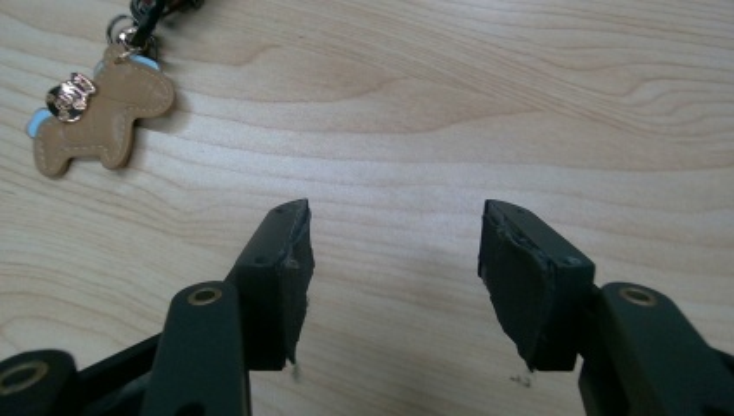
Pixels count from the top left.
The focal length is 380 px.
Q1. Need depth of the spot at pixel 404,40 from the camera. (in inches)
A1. The spot at pixel 404,40 sits about 6.0 in away.

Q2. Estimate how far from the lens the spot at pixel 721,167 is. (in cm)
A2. Its depth is about 14.3 cm.

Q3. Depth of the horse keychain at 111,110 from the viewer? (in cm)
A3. Depth: 13.9 cm.

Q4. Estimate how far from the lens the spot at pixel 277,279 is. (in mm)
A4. It's roughly 70 mm from the lens.

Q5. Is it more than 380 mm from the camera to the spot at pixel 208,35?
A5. no

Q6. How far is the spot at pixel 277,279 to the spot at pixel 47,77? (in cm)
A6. The distance is about 15.1 cm.

